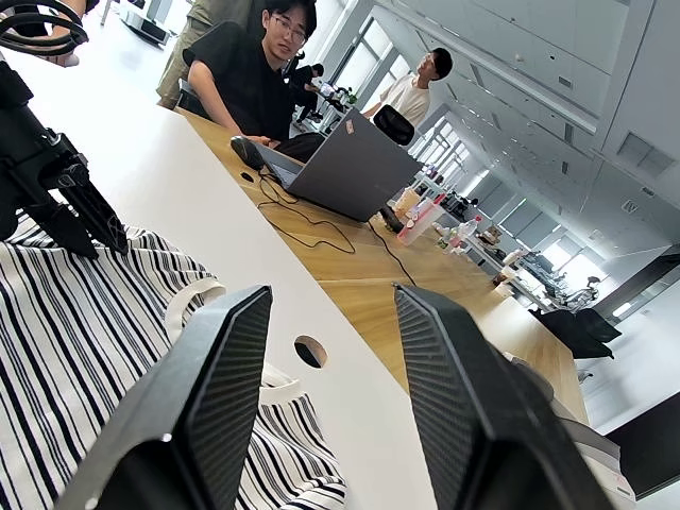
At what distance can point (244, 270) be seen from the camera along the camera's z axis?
16.32 inches

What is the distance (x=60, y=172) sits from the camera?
231 mm

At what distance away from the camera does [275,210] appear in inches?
24.16

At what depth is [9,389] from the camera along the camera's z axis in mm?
186

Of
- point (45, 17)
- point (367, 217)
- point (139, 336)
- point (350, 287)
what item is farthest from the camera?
point (367, 217)

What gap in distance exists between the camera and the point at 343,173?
0.749 meters

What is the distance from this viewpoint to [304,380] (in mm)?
338

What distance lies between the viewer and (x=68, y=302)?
24.4cm

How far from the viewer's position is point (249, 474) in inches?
9.18

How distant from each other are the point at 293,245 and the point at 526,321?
3.542 feet

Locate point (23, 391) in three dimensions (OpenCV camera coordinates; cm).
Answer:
(-18.8, 7.0, 18.9)

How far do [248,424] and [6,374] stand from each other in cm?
21.0

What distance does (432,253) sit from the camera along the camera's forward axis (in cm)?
114.3

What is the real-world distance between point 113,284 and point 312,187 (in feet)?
1.735

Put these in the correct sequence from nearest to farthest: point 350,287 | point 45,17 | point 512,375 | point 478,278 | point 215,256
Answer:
point 512,375 → point 45,17 → point 215,256 → point 350,287 → point 478,278

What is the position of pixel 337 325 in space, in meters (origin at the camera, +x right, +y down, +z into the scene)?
(-0.002, 0.073, 0.450)

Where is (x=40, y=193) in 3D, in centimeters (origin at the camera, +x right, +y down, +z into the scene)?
(-21.4, -5.7, 23.0)

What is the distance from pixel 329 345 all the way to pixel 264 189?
39.3 centimetres

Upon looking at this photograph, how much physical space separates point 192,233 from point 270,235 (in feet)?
0.462

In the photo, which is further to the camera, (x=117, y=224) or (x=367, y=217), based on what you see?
(x=367, y=217)

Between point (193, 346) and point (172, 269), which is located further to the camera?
point (172, 269)

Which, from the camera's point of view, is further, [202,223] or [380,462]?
[202,223]

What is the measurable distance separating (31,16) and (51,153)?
85 mm
